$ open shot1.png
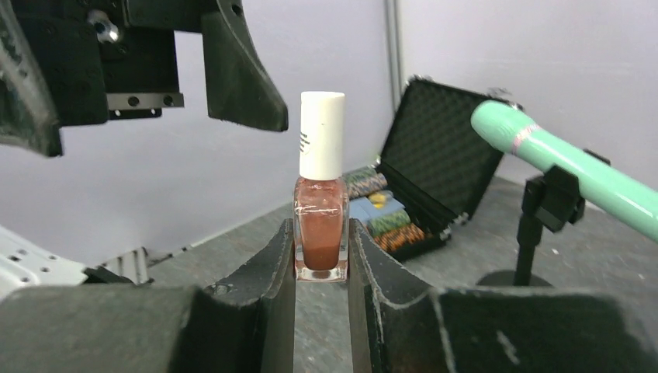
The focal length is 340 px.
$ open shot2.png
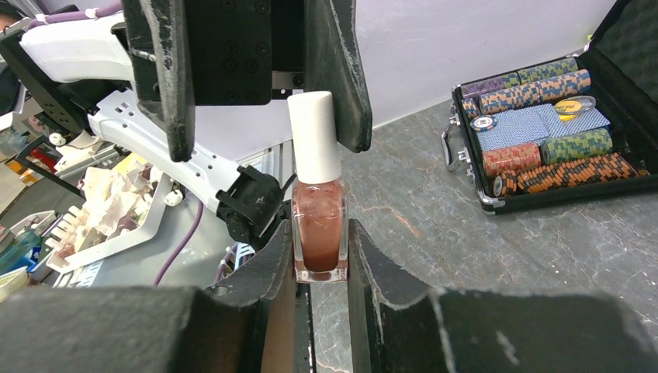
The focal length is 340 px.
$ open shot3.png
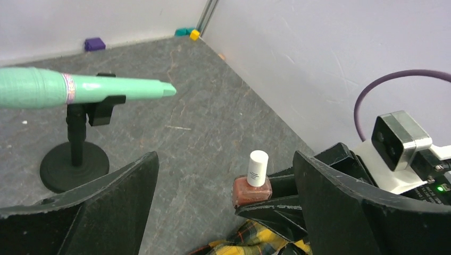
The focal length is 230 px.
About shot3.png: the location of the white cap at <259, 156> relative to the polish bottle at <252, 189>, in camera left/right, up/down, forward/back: 0.4cm right, 3.2cm up and 1.5cm back
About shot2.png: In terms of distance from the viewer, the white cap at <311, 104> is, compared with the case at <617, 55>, closer.
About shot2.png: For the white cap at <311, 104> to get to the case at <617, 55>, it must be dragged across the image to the right.
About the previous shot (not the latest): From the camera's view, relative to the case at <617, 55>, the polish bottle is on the left.
